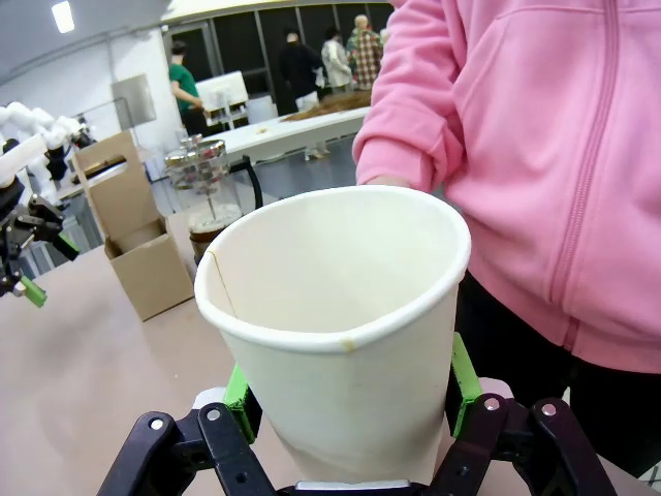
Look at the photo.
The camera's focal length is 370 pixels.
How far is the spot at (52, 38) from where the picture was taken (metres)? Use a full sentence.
Looking through the camera, the spot at (52, 38) is about 3.502 meters away.
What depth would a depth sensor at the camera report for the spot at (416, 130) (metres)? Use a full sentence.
The distance between the camera and the spot at (416, 130) comes out to 0.313 meters.
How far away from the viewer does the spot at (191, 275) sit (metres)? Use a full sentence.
Seen from the camera, the spot at (191, 275) lies at a depth of 0.514 meters.
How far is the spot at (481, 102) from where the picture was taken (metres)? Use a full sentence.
The estimated depth of the spot at (481, 102) from the camera is 0.280 meters.
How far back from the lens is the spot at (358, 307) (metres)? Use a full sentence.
By my estimate, the spot at (358, 307) is 0.143 meters from the camera.
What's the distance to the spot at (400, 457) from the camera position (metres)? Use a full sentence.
Measured from the camera, the spot at (400, 457) is 0.102 meters away.
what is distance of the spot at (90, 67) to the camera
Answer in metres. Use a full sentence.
From the viewpoint of this photo, the spot at (90, 67) is 4.434 meters away.
